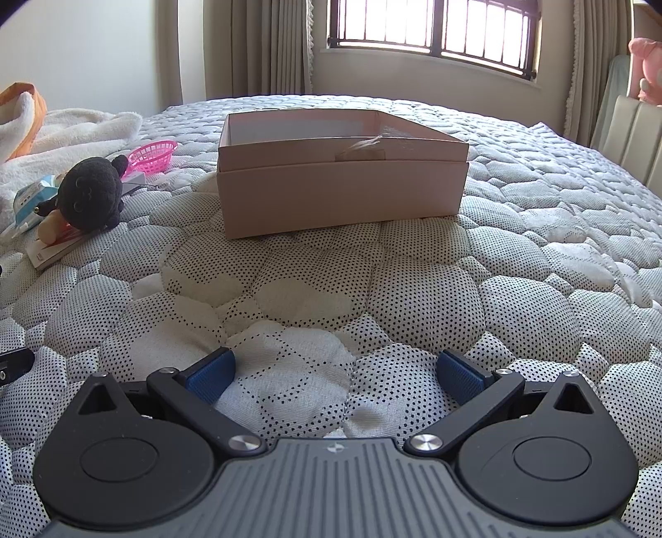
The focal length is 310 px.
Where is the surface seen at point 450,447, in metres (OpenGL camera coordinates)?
(0.025, -0.036, -0.056)

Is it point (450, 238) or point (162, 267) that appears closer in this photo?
point (162, 267)

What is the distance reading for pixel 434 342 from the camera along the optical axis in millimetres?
148

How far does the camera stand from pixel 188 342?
0.14m

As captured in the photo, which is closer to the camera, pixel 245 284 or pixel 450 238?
pixel 245 284

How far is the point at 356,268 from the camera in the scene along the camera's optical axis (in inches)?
7.40

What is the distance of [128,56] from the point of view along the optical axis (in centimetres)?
78.1

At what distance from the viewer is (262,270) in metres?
0.19

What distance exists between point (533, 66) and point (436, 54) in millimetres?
664

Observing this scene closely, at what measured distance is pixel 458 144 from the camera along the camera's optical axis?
0.706ft

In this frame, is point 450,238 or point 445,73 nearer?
point 450,238

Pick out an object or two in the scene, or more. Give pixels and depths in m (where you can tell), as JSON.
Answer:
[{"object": "barred window", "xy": [435, 37]}, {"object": "open pink box", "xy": [343, 174], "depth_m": 0.204}, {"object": "pink basket", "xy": [152, 154]}, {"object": "padded headboard", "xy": [629, 132]}, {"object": "black plush toy", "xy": [89, 198], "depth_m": 0.193}, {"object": "pink plush", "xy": [645, 66]}]

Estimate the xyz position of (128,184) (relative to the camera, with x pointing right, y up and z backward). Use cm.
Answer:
(-24.3, 11.1, -28.9)

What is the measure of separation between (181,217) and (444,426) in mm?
255

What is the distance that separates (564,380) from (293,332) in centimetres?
12.1

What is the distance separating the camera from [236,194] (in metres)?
0.19

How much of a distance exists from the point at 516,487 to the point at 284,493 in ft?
0.14

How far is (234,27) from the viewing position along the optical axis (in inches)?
54.30
